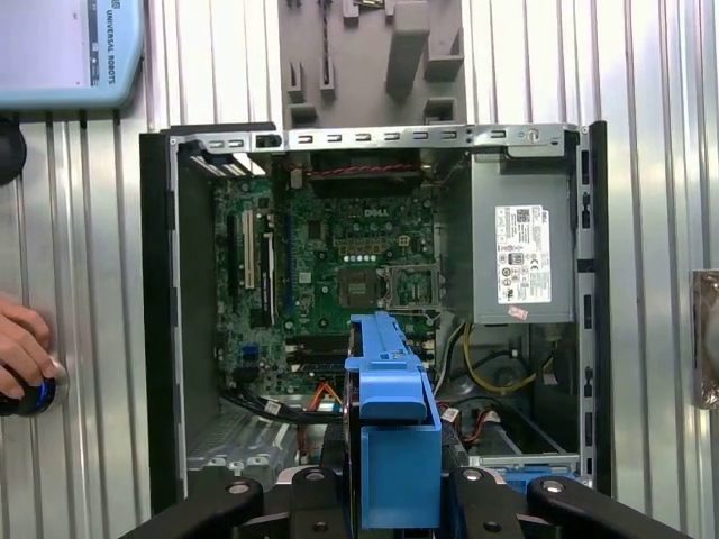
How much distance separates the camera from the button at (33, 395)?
The range from the camera to the button at (33, 395) is 47.9 cm.
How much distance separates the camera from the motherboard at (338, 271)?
The range from the camera to the motherboard at (338, 271) is 49.4 cm.
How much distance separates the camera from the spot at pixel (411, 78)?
The range from the camera to the spot at pixel (411, 78) is 47.3 cm.
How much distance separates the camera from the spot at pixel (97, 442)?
The range from the camera to the spot at pixel (97, 442) is 52.2 cm.
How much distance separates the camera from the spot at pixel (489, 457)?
The range from the camera to the spot at pixel (489, 457) is 35.2 cm.
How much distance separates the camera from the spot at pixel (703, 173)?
The range from the camera to the spot at pixel (703, 173) is 51.0 cm.
